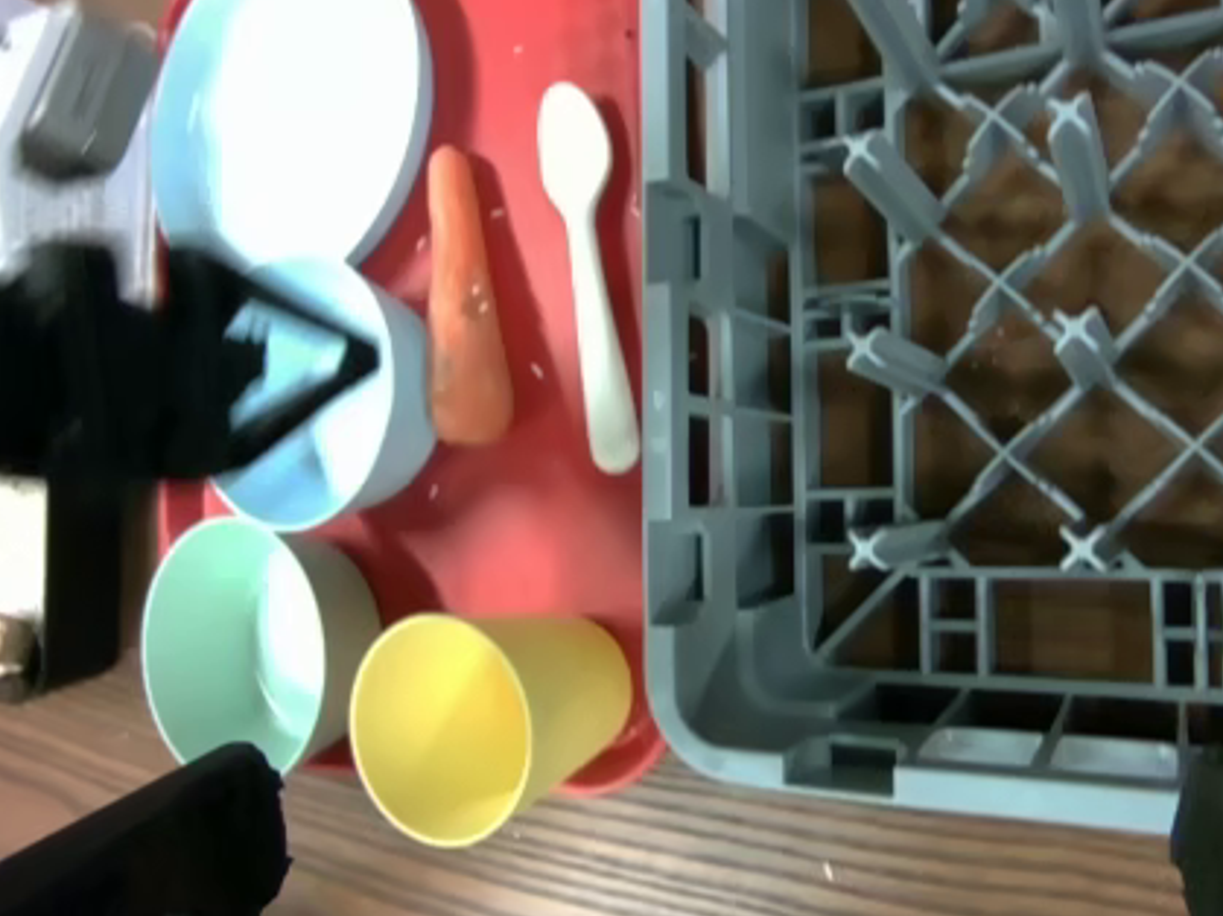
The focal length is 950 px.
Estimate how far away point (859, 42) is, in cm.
34.0
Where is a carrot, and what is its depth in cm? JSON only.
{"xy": [474, 395], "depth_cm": 38.0}
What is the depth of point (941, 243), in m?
0.313
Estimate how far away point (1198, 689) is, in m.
0.278
